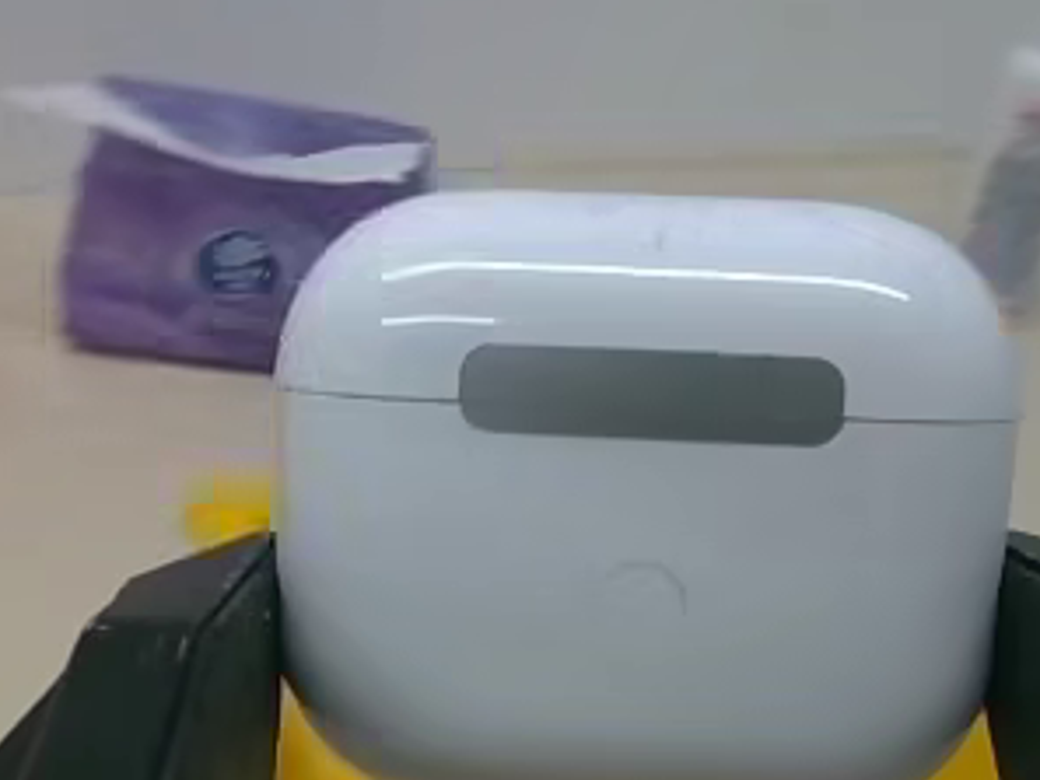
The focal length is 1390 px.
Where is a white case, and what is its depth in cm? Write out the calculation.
Position in the image: (642, 505)
Endpoints: (273, 491), (1008, 520)
Apparent span = √((1008 - 273)² + (520 - 491)²) = 736 px
Actual span ≈ 5.0 cm
Distance = focal length · actual span / apparent span = 1390 · 5.0 / 736 = 9.4 cm
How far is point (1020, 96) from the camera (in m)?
0.53
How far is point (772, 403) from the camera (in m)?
0.09
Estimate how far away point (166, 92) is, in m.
0.46
